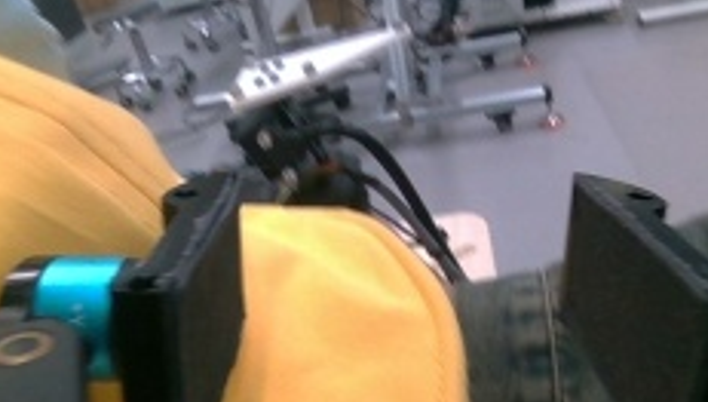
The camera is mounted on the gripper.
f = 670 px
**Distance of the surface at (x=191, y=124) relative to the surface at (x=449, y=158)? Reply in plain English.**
Best guess: 4.2 ft.

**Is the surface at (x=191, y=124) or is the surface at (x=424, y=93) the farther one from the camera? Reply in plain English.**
The surface at (x=191, y=124) is more distant.

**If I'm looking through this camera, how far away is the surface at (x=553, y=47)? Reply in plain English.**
The camera is 8.7 ft from the surface at (x=553, y=47).

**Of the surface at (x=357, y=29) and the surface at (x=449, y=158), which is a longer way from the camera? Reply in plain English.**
The farther one is the surface at (x=357, y=29).

